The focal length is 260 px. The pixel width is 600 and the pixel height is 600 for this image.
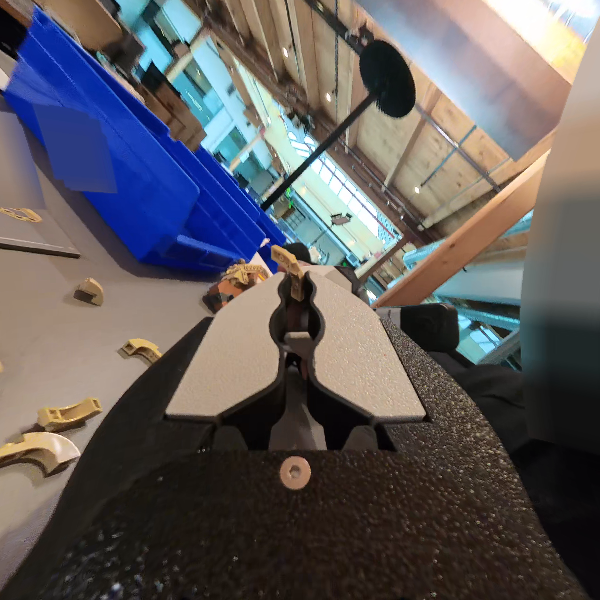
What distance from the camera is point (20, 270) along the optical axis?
0.523 feet

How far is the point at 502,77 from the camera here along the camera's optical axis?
1689 millimetres

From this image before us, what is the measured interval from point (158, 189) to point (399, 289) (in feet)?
5.310

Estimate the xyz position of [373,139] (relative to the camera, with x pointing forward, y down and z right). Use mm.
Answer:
(4881, -3047, 1407)

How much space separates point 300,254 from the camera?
0.874 feet

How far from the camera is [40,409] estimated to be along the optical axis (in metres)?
0.110

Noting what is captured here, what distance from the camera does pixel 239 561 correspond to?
39 mm

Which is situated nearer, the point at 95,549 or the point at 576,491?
the point at 95,549

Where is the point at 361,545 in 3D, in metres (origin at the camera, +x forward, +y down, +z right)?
(0.041, 0.039, 0.010)

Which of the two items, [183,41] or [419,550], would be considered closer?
[419,550]

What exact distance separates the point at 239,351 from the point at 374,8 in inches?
113.94

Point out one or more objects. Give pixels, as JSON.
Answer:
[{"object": "tan curved brick", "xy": [292, 272]}]

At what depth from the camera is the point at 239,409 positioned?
64 millimetres

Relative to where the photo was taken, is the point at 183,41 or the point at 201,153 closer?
the point at 201,153

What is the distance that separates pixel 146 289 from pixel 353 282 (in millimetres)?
200

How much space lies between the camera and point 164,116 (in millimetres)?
2161

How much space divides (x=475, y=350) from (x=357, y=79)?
4.770 metres

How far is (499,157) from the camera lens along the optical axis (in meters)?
3.124
